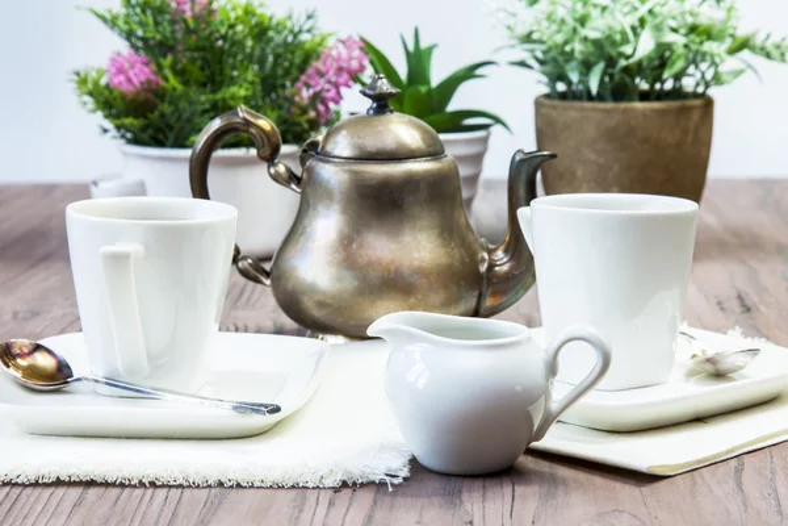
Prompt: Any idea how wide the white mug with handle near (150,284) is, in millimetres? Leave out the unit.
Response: 81

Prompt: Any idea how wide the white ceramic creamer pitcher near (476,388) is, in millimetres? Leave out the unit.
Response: 103

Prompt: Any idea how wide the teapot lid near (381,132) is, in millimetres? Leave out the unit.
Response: 70

